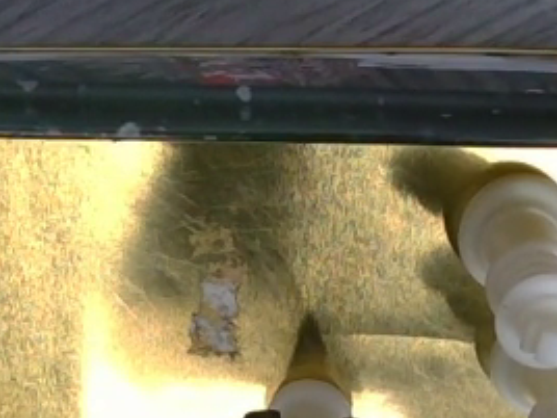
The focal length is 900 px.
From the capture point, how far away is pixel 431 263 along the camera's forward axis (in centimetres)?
15.1

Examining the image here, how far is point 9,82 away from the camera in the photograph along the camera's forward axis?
11.0cm

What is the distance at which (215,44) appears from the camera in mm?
149

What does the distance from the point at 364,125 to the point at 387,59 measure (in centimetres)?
4.8

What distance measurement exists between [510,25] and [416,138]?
0.06 m

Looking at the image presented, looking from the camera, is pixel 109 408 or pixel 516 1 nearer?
pixel 516 1

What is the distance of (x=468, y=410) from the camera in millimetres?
159

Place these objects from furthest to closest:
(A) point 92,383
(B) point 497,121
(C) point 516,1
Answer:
1. (A) point 92,383
2. (C) point 516,1
3. (B) point 497,121

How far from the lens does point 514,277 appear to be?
116 mm

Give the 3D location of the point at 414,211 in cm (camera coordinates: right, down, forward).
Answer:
(2.3, 0.1, 14.9)

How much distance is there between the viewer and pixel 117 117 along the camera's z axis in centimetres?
9.8

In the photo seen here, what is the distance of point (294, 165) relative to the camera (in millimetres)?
148

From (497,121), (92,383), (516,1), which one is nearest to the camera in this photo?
(497,121)

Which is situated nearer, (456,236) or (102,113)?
(102,113)

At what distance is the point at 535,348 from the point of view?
0.11m

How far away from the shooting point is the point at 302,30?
147 millimetres

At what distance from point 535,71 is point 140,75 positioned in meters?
0.06

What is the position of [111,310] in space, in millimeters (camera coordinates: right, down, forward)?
(-29, 18, 159)

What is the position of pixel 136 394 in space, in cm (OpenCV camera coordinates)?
(-2.6, 3.4, 16.3)

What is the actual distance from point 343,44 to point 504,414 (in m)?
0.07

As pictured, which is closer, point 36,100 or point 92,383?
point 36,100

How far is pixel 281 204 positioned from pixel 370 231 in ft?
0.05
